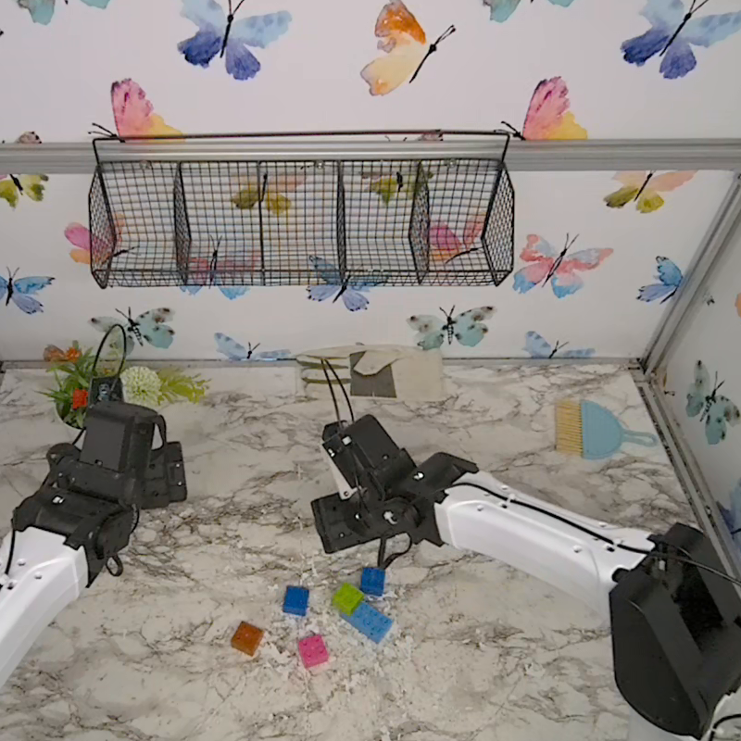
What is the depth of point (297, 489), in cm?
107.1
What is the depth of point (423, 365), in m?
1.236
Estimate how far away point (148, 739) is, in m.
0.838
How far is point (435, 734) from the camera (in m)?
0.844
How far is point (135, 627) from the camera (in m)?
0.929
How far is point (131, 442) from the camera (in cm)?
63.7
